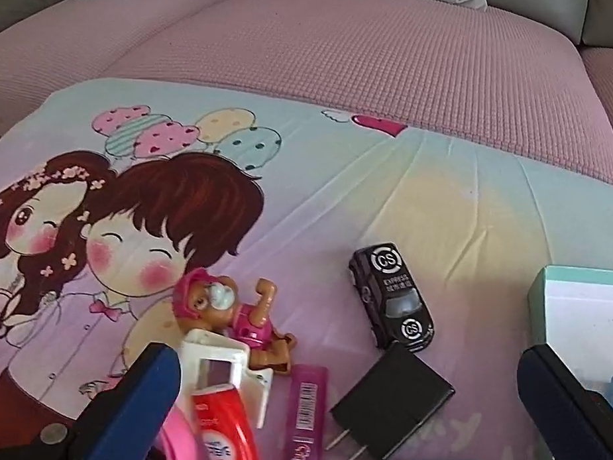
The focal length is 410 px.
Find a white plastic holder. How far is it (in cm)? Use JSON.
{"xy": [222, 363], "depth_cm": 18.5}
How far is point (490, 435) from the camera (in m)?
0.19
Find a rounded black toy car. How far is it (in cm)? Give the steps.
Pixel: (390, 295)
Edge pixels: (365, 309), (418, 289)
Size in the image = √((418 - 365)² + (309 - 289)²) = 57 px
Real size ≈ 3.3 cm
Distance = focal length · real size / size in the image = 410 · 3.3 / 57 = 23.7 cm
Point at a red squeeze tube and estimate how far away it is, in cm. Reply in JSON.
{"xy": [225, 445], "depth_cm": 16.0}
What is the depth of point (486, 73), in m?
0.47
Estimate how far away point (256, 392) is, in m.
0.18
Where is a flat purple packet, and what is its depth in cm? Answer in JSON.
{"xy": [305, 439], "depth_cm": 18.6}
